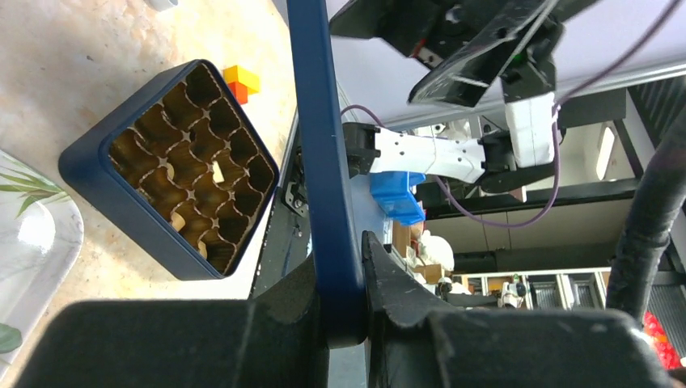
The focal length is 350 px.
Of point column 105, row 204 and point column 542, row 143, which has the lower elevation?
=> point column 105, row 204
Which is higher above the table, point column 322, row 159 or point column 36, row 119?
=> point column 322, row 159
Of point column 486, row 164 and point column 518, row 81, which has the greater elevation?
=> point column 518, row 81
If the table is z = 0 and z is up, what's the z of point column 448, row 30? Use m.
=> 0.314
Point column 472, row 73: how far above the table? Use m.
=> 0.329
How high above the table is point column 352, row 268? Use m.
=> 0.295
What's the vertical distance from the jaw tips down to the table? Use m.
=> 0.272
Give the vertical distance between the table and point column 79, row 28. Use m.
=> 0.000
